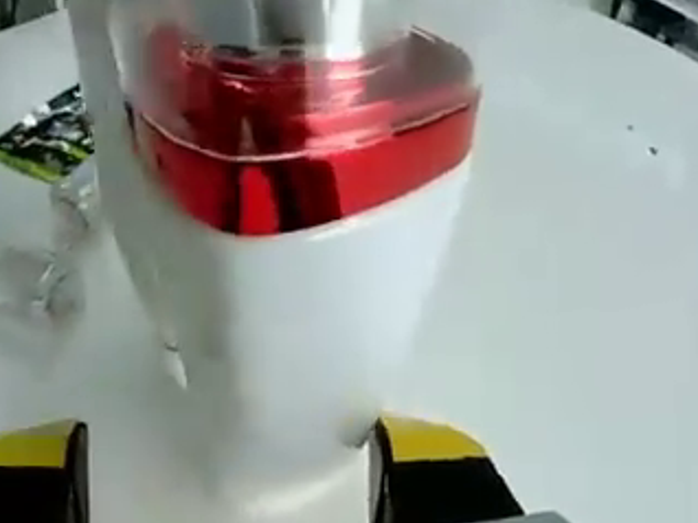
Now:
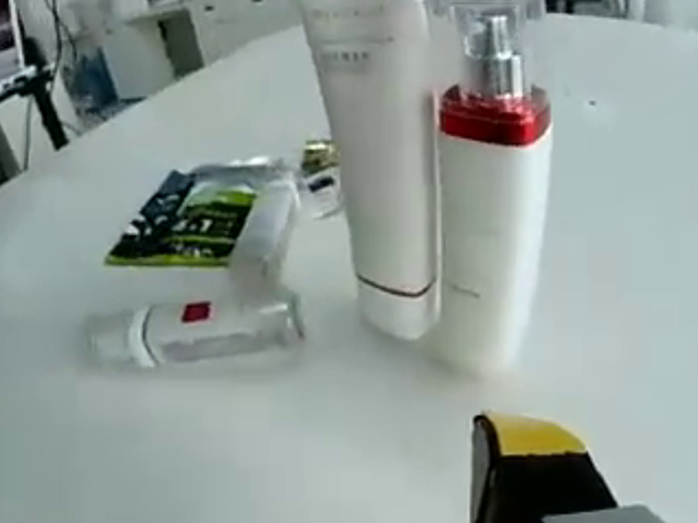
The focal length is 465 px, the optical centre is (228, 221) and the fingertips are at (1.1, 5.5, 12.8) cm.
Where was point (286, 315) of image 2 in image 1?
[45, 288]
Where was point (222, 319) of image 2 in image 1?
out of view
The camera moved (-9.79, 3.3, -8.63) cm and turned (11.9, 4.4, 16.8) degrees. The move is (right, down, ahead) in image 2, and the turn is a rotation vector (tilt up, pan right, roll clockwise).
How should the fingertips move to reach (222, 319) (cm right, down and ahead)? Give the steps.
Same point in image 1: out of view, so can't triangulate
Estimated depth: about 23.8 cm
Right of the camera = (x - centre x) * depth / focal length = (222 - 228) * 23.8 / 465 = -0.3 cm
Down from the camera = (y - centre y) * depth / focal length = (319 - 221) * 23.8 / 465 = 5.0 cm
From the fingertips = (right, down, depth) - fingertips = (-0.3, 5.0, 23.8) - (1.1, 5.5, 12.8) = (-1.4, -0.5, 11.0) cm
Between the fingers? no
